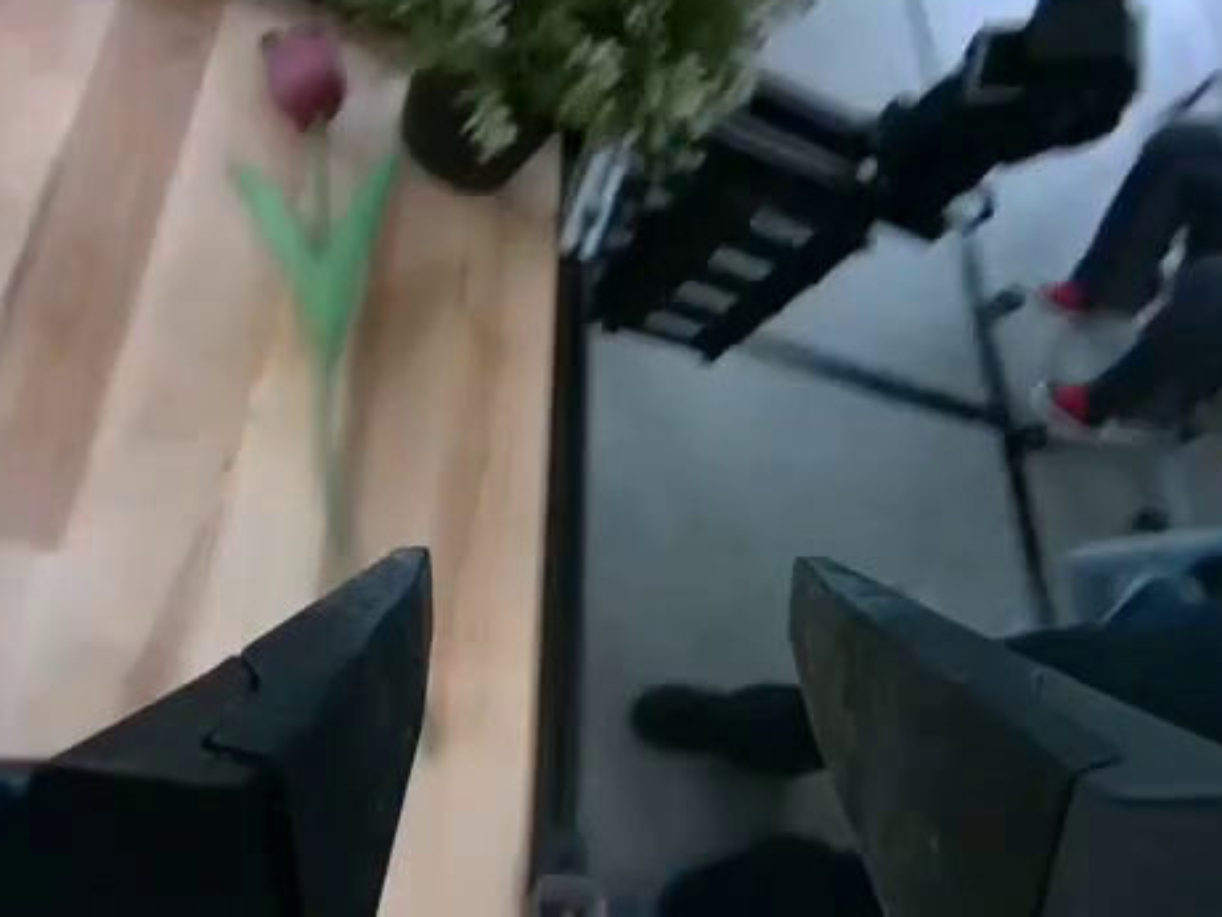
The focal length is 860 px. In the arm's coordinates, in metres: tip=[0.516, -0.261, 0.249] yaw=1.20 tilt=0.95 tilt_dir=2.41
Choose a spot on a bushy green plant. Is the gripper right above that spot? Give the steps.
Bushy green plant: pixel (600, 51)
Spot straight below the gripper: (273, 807)
Gap right in the image ≈ 0.048 m
Gap up in the image ≈ 0.228 m
Image right, in the arm's axes = (cos(yaw), sin(yaw)) = (cos(1.20), sin(1.20)) = (0.362, 0.932)
Image up, in the arm's axes = (-sin(yaw), cos(yaw)) = (-0.932, 0.362)
Move = gap right × image right + gap up × image up = 0.048 × (0.362, 0.932) + 0.228 × (-0.932, 0.362) = (-0.195, 0.127) m
Goal = tip + move = (0.516, -0.261) + (-0.195, 0.127) = (0.321, -0.134) m
Distance to move = √((-0.195)² + 0.127²) = 0.233 m
Lined up (within 0.02 m)? 0.233 ≥ 0.02, so no
